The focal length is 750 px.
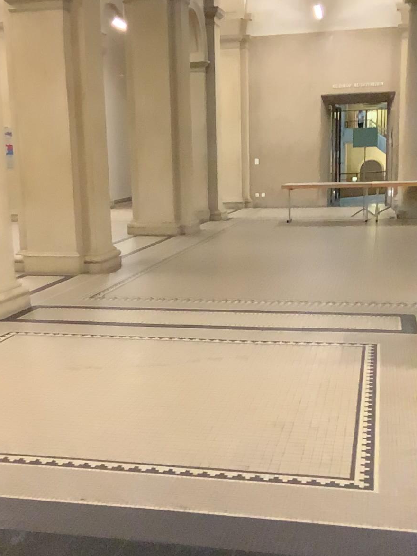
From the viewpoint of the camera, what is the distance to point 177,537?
2749mm

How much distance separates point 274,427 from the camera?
3809 mm

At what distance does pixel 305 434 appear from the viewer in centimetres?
370

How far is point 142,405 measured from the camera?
4177 millimetres

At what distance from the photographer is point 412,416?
3911 mm

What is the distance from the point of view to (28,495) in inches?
123

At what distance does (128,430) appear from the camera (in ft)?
12.5
